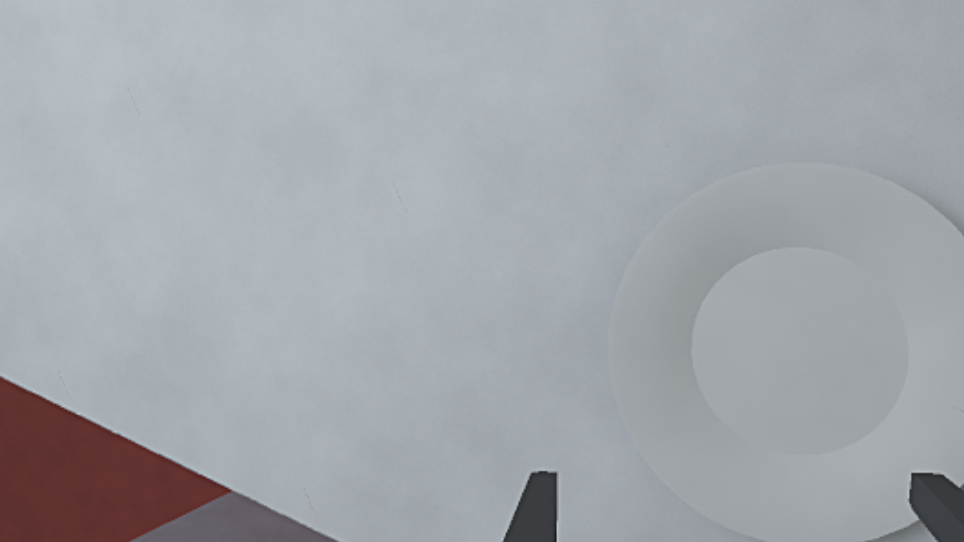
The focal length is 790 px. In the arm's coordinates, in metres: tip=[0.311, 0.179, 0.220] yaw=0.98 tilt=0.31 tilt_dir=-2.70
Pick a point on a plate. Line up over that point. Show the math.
Plate: at (808, 353)
Where the gripper would land: (765, 336)
Offset right in the image ≈ 0.017 m
Offset up in the image ≈ -0.006 m
Image right, in the arm's axes = (cos(yaw), sin(yaw)) = (cos(0.98), sin(0.98)) = (0.557, 0.830)
Image up, in the arm's axes = (-sin(yaw), cos(yaw)) = (-0.830, 0.557)
Move = offset right * image right + offset up * image up = 0.017 * (0.557, 0.830) + (-0.006) * (-0.830, 0.557) = (0.014, 0.011) m
Target = tip + move = (0.311, 0.179) + (0.014, 0.011) = (0.325, 0.190) m
Length of the move = sqrt(0.014^2 + 0.011^2) = 0.018 m
Lined up before the move (within 0.02 m)? 0.018 < 0.02, so yes
